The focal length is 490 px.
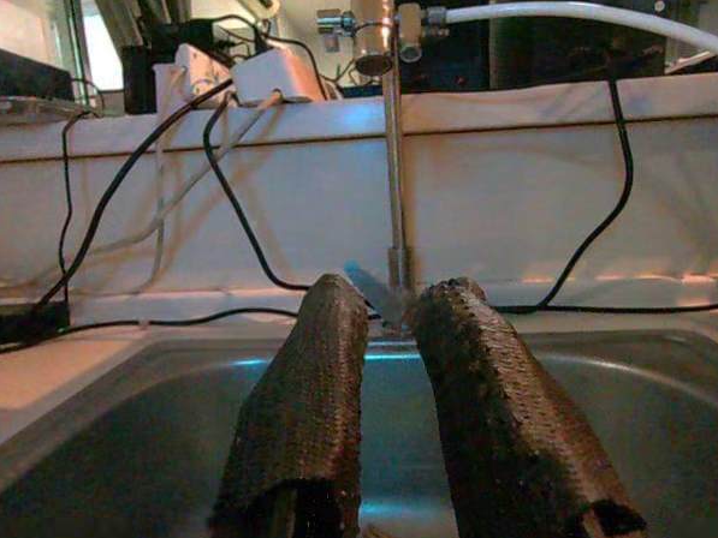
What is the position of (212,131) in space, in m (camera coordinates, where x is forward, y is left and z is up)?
(0.468, 0.143, 0.135)

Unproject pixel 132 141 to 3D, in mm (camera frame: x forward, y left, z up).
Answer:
(497, 235, 133)

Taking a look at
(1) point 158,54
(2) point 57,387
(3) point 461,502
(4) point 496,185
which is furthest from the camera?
(1) point 158,54

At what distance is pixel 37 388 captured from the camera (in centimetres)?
41.8

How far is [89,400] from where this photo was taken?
15.27 inches

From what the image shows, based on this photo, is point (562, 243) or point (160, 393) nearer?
point (160, 393)

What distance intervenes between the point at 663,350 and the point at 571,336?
0.236 feet

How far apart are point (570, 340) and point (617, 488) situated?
1.352 feet

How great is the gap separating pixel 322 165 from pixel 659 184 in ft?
1.10

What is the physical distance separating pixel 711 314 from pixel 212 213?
1.694ft

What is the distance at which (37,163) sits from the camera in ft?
1.73

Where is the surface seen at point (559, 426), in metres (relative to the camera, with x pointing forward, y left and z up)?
(0.061, -0.025, -0.020)

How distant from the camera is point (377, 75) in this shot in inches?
10.71

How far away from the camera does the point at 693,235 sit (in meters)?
0.48

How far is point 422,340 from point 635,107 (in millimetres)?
435

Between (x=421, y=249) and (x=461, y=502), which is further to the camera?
(x=421, y=249)

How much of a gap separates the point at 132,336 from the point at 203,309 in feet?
0.26

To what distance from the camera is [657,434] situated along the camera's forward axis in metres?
0.36

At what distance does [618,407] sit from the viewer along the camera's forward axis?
1.264 feet

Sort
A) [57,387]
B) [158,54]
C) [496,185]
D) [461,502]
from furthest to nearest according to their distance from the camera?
[158,54]
[496,185]
[57,387]
[461,502]

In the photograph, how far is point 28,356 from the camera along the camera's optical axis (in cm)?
49.3

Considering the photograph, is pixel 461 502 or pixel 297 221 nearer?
pixel 461 502

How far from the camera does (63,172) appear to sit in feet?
1.72
